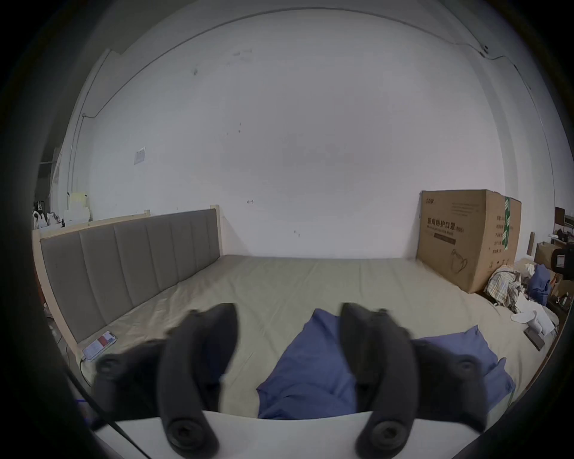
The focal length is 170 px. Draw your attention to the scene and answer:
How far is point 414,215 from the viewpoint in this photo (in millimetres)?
1005

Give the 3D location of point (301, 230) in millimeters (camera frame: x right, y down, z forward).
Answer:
(94, 4, 1161)

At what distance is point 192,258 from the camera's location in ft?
2.931

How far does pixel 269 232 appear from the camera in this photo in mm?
1200

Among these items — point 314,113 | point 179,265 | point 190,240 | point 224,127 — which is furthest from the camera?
point 224,127

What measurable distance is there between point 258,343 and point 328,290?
0.403 metres

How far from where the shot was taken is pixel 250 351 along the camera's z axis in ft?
1.218

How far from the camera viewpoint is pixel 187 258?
0.843 m

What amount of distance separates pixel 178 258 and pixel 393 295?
1.058 metres

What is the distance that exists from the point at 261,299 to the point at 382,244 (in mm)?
913

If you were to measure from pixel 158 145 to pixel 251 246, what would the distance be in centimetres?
143.0

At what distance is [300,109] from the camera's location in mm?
1008

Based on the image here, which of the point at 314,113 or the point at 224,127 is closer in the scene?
the point at 314,113

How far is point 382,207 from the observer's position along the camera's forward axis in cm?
104.1

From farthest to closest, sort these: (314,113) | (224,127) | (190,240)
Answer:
(224,127) → (314,113) → (190,240)

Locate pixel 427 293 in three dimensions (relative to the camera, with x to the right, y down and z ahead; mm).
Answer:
(632, 287, 561)

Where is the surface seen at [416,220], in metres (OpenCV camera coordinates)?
(0.944, -0.071, 1.010)

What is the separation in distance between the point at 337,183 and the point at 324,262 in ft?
1.738

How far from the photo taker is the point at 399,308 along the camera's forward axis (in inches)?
20.02

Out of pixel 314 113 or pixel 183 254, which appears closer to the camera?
pixel 183 254

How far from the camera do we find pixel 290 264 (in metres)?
1.044

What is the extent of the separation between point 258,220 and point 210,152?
2.240ft

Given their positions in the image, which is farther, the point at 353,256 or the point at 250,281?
the point at 353,256
